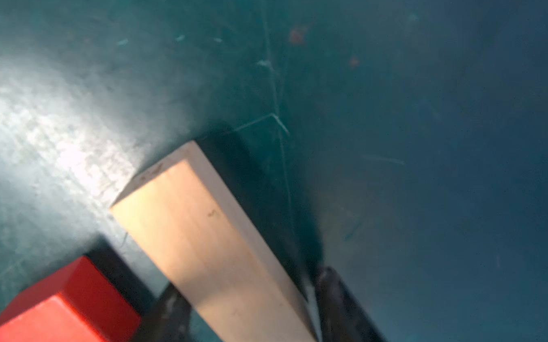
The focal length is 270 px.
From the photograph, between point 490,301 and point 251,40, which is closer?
point 251,40

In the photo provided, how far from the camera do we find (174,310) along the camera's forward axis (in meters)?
0.08

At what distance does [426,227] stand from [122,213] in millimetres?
100

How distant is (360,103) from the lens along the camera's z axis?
0.277ft

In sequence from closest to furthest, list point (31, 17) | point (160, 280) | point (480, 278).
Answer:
point (31, 17)
point (160, 280)
point (480, 278)

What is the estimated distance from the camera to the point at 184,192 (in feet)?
0.22

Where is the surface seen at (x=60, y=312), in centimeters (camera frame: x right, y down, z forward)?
(-6.3, 3.9, 7.8)

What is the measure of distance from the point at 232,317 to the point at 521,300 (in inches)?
4.73

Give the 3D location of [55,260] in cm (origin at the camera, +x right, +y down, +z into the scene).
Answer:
(-7.3, 2.8, 8.7)

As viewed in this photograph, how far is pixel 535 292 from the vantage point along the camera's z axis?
0.13 m

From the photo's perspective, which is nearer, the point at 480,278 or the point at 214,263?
the point at 214,263

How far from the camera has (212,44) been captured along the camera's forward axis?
0.07 meters

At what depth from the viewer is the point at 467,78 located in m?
0.09

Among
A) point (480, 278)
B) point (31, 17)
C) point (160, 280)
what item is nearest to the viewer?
point (31, 17)

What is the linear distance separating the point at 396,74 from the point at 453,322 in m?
0.10

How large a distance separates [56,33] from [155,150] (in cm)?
3.8

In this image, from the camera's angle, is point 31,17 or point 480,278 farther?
point 480,278

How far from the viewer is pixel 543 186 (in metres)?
0.11

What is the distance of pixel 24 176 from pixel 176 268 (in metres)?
0.05

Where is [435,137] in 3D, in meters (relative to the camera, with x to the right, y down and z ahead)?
(0.051, -0.011, 0.093)

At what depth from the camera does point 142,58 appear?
0.07m

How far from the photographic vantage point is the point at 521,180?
4.13 inches

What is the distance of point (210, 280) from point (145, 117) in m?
0.05
